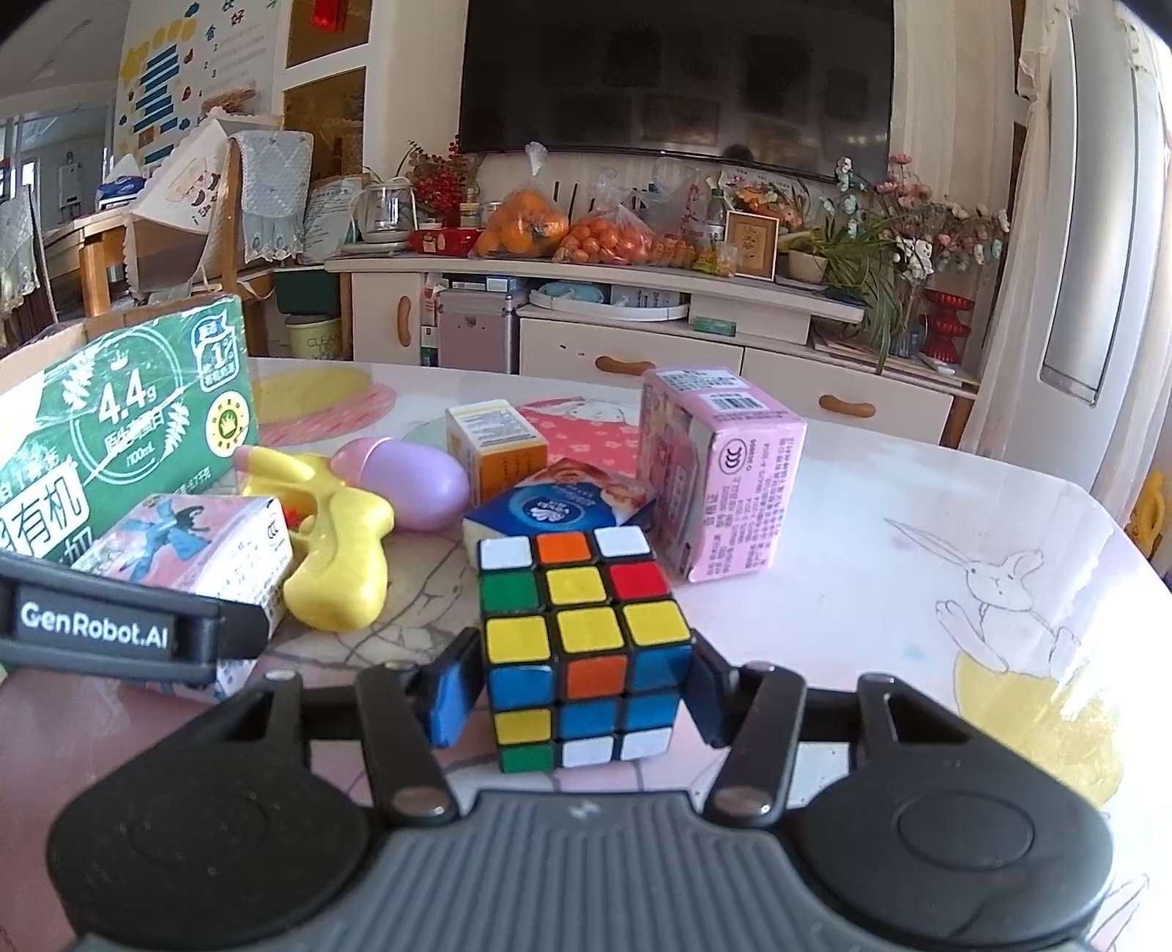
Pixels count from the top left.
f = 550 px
How wide must the gripper open to fit around the colour cube (mm)? -> 42 millimeters
So how far is the pink carton at 718,444 from the colour cube at 587,636 (mm)? -> 112 millimeters
Could you estimate how far the pink carton at 718,444 is from the camera (mm)? -> 196 millimeters
Give me the depth of the colour cube. Measure in mm. -> 108 millimeters
